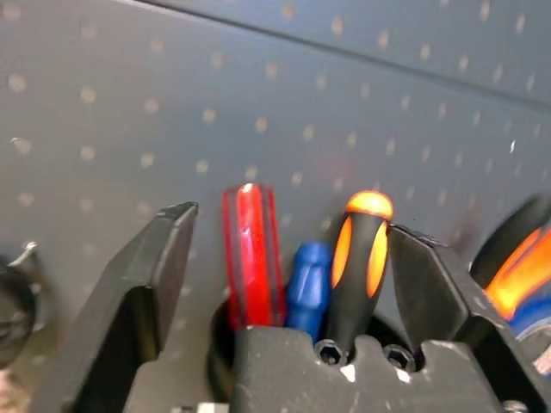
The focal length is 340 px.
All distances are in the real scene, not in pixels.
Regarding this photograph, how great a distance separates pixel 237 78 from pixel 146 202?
0.073 meters

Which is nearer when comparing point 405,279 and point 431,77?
point 405,279

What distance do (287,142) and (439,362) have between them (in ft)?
0.400

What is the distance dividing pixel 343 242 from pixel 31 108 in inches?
5.75

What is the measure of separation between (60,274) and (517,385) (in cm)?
18.8

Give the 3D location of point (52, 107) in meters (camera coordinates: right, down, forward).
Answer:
(-0.091, -0.042, 0.140)

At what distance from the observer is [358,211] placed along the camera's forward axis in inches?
6.35

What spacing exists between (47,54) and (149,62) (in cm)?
3.8

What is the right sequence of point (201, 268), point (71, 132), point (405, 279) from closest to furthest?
point (405, 279)
point (71, 132)
point (201, 268)

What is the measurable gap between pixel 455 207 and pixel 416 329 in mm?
133

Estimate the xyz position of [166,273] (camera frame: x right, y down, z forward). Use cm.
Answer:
(-2.8, 1.7, 9.0)

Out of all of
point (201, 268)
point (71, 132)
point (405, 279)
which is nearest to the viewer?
point (405, 279)

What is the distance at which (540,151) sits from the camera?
20.1 cm

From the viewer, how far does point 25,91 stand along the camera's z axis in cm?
13.6

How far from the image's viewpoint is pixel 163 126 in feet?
0.500

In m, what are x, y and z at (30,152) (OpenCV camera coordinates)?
(-0.104, -0.024, 0.146)

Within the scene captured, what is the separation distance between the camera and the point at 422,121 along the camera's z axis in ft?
0.580

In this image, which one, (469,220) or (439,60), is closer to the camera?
(439,60)

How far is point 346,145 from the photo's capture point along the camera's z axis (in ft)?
0.571

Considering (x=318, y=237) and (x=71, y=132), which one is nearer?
(x=71, y=132)

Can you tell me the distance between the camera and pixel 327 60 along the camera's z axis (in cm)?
15.4

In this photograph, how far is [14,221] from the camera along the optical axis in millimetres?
157

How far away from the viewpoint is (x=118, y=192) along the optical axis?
0.528 ft
